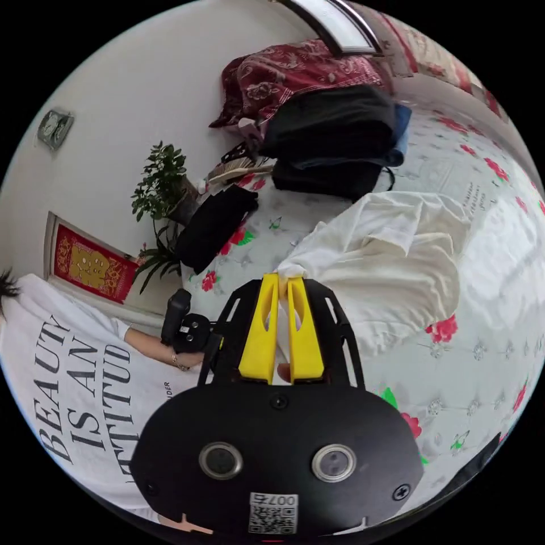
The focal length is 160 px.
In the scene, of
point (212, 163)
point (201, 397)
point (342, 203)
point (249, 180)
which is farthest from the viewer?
point (212, 163)

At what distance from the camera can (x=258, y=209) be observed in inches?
23.45

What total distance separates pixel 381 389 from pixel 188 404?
0.318 m

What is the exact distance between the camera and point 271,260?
46.4cm

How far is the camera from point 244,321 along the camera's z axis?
0.082 m

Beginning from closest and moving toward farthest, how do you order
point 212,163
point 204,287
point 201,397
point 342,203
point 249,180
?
point 201,397, point 342,203, point 204,287, point 249,180, point 212,163

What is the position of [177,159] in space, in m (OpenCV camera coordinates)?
(-0.445, -0.574, 0.570)

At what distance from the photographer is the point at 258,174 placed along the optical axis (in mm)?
725

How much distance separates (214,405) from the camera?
1.67 inches

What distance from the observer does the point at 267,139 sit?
361mm

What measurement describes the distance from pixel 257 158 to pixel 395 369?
111.6 centimetres

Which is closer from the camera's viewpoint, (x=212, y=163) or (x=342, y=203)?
(x=342, y=203)

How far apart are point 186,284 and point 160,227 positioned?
71.6 centimetres

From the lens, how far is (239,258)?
21.21 inches

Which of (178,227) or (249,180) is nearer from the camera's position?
(249,180)

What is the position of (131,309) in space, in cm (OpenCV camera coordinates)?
(-183.8, 40.5, 162.8)

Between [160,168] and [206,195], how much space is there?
17.00 inches

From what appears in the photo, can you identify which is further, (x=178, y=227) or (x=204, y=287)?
(x=178, y=227)

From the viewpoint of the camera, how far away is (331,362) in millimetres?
60

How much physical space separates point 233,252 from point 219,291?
147 millimetres

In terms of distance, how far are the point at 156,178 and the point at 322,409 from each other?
1.005 metres

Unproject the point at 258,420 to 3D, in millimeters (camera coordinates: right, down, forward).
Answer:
(-4, 45, 39)

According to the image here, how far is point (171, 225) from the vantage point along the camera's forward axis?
104.1 centimetres
